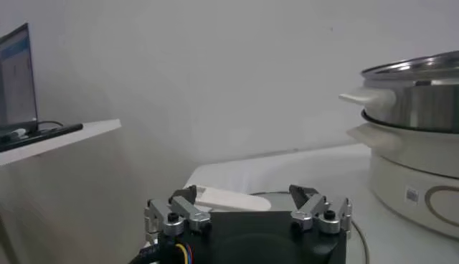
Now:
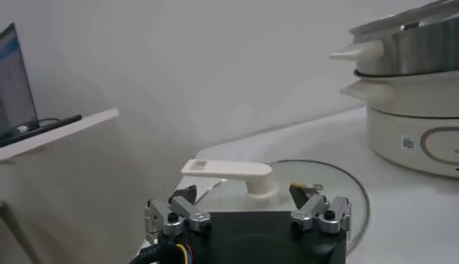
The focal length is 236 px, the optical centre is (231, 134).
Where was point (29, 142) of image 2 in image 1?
[27, 149]
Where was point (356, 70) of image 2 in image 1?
[364, 112]
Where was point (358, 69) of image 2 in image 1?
[367, 112]
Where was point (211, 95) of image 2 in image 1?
[215, 113]
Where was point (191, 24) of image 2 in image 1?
[203, 41]
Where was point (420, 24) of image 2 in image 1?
[432, 83]
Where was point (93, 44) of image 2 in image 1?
[103, 50]
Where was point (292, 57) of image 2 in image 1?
[299, 85]
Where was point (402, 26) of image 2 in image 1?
[414, 82]
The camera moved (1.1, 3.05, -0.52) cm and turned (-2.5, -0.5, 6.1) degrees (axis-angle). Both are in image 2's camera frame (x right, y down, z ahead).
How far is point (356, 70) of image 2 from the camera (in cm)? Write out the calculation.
Same point in image 1: (364, 112)
Lens distortion: small
Corrected for the turn = (364, 112) rotated by (2.5, 0.5, -6.1) degrees = (364, 87)
Parallax in y = 87 - 70 = 17 px
Pixels from centre = 87 - 134 = -47 px
Depth = (focal length · move down - pixels from centre · move ahead) / parallax = (236 · 3.05 - (-47) · (-0.52)) / 17 = (719.8 - 24.44) / 17 = 695.36 / 17 = 40.9 cm
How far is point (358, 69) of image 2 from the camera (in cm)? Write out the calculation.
Same point in image 1: (367, 112)
Lens distortion: small
Corrected for the turn = (367, 112) rotated by (2.5, 0.5, -6.1) degrees = (367, 87)
Parallax in y = 87 - 69 = 18 px
Pixels from centre = 87 - 134 = -47 px
Depth = (focal length · move down - pixels from centre · move ahead) / parallax = (236 · 3.05 - (-47) · (-0.52)) / 18 = (719.8 - 24.44) / 18 = 695.36 / 18 = 38.6 cm
